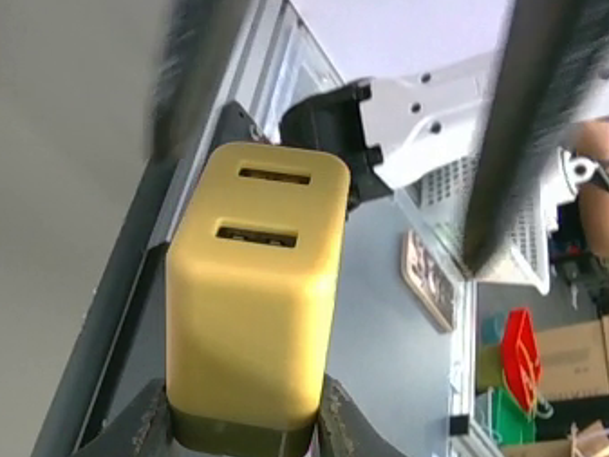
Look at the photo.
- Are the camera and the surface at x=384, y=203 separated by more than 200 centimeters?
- No
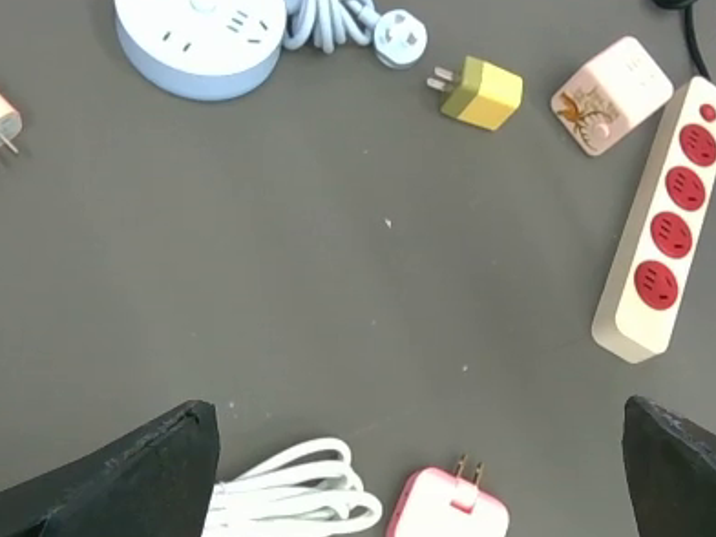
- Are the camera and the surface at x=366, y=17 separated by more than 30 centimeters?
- Yes
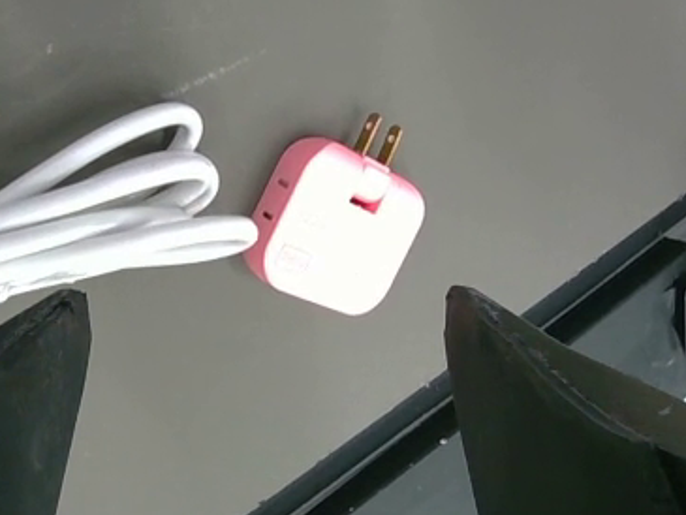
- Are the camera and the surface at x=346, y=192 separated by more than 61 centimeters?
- No
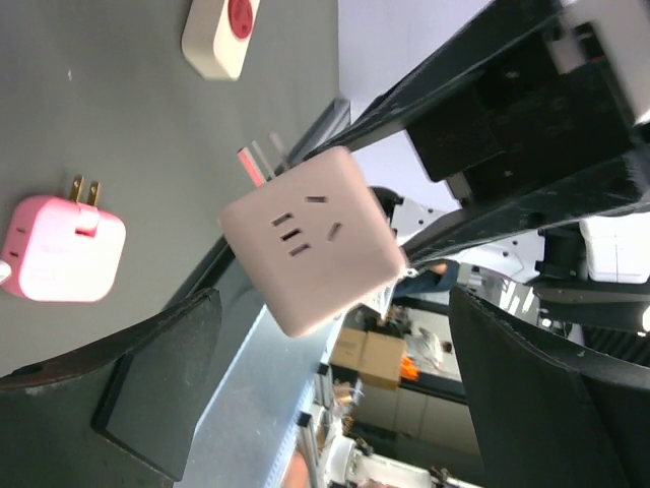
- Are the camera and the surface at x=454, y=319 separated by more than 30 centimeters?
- No
